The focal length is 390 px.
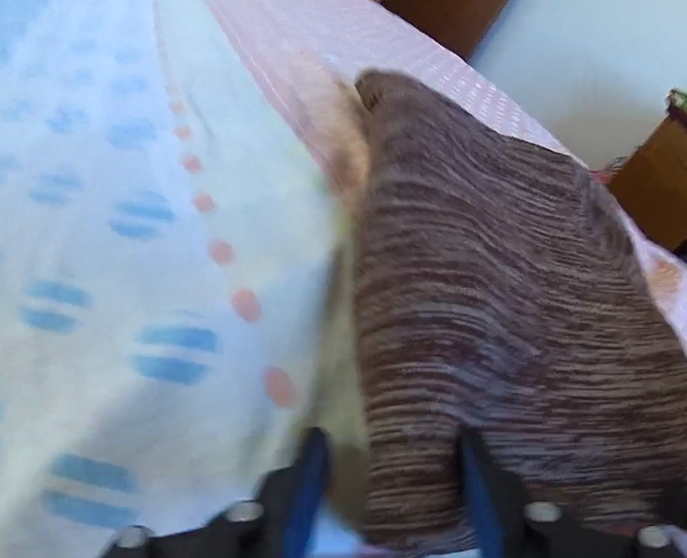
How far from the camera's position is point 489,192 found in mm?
185

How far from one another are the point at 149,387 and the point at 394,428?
0.08 m

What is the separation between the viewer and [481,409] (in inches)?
4.62

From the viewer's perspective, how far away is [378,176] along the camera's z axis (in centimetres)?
17.0

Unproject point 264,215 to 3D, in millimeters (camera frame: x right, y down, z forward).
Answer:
(-36, -30, 174)

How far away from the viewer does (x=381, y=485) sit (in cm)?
10.0

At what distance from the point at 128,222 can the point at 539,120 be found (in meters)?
2.12

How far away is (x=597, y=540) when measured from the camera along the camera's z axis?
5.4cm

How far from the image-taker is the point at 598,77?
139.9cm

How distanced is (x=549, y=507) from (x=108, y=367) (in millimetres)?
135

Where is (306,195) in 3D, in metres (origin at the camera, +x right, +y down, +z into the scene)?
(-0.019, -0.042, 0.190)

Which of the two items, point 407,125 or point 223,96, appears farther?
point 223,96

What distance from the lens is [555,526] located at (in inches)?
2.28

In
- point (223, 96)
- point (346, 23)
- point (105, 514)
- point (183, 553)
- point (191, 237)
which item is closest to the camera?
point (183, 553)

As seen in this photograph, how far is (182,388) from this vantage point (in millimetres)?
116

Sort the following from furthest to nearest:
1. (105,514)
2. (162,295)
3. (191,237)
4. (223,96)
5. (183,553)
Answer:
(223,96) → (191,237) → (162,295) → (105,514) → (183,553)

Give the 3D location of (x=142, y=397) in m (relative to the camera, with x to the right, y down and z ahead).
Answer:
(-0.066, 0.035, 0.109)

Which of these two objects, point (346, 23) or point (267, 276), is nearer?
point (267, 276)

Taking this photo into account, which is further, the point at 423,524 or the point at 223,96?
the point at 223,96

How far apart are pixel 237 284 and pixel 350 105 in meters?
0.18

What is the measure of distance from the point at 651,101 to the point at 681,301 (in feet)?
5.38

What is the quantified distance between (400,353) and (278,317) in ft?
0.16

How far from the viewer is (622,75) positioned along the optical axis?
1283mm
